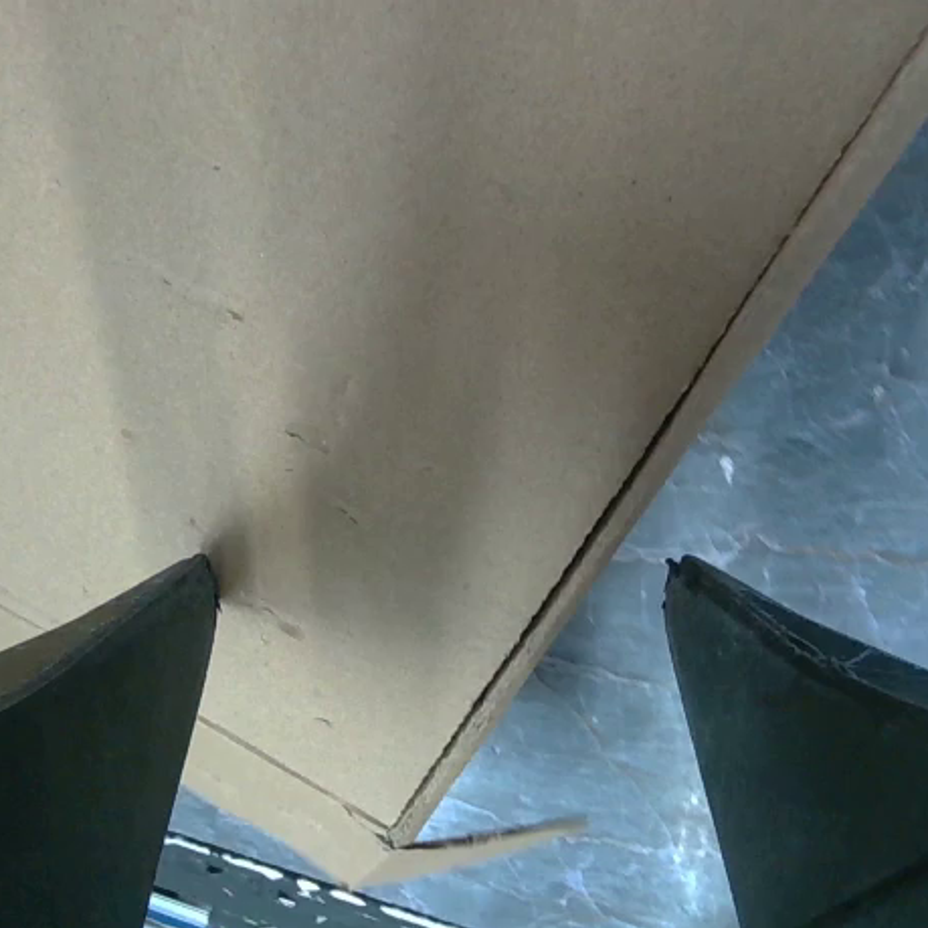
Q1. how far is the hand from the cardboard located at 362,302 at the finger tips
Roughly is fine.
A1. It measures 6 cm.

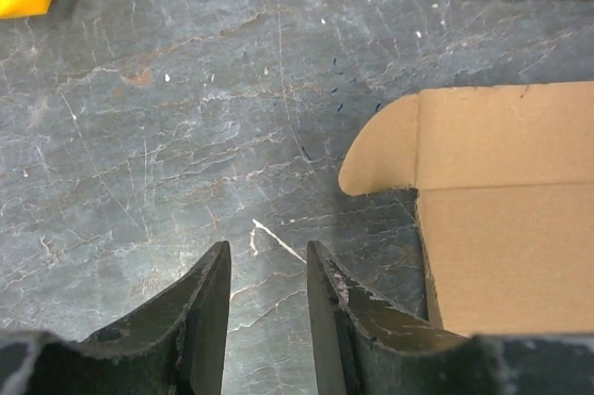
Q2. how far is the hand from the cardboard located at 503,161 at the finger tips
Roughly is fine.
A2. It measures 15 cm.

